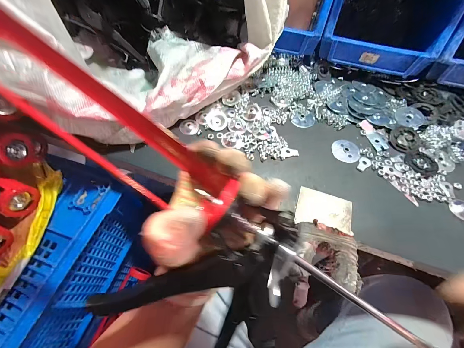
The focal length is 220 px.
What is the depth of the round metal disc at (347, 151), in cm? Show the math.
Endpoints: (331, 151), (360, 151)
Actual size ≈ 4.8 cm
Size in pixels = 360 - 331 = 29 px
Depth = focal length · actual size / size in pixels = 220 · 4.8 / 29 = 36.4 cm
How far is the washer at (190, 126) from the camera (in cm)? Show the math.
Endpoints: (178, 127), (199, 127)
Actual size ≈ 3.6 cm
Size in pixels = 199 - 178 = 21 px
Depth = focal length · actual size / size in pixels = 220 · 3.6 / 21 = 37.7 cm
